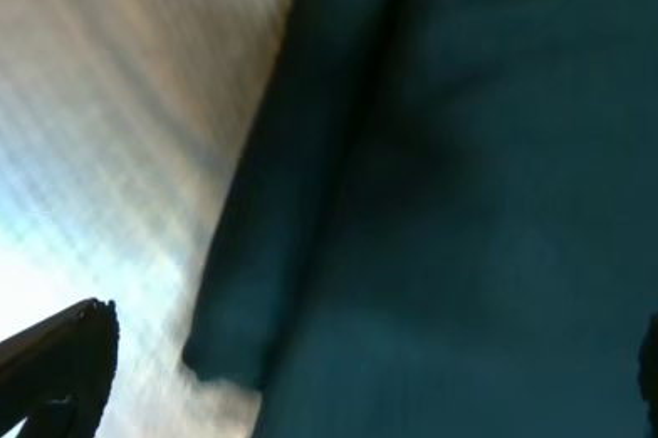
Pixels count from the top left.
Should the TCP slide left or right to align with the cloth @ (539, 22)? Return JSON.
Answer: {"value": "right"}
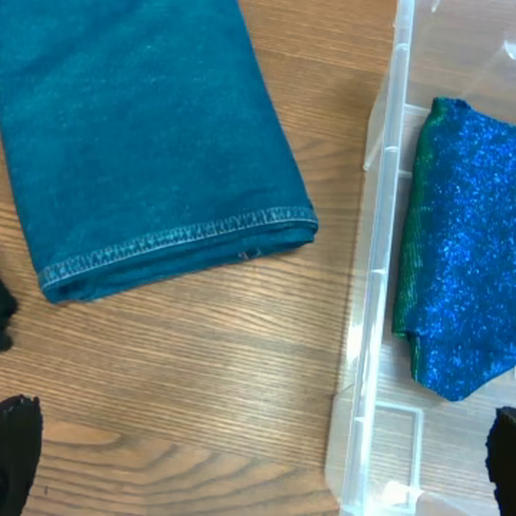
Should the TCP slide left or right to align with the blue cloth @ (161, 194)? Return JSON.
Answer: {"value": "left"}
